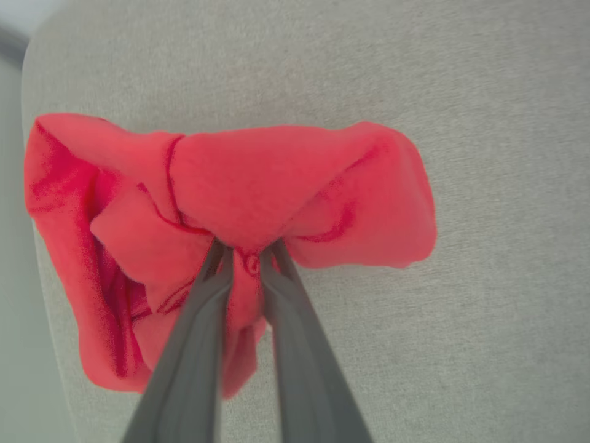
point (x=547, y=226) z distance from camera = 24 cm
point (x=19, y=263) depth beyond point (x=389, y=93) = 17 cm
point (x=298, y=34) camera range = 25 cm
point (x=538, y=207) observed depth = 24 cm
distance camera to point (x=243, y=408) = 25 cm
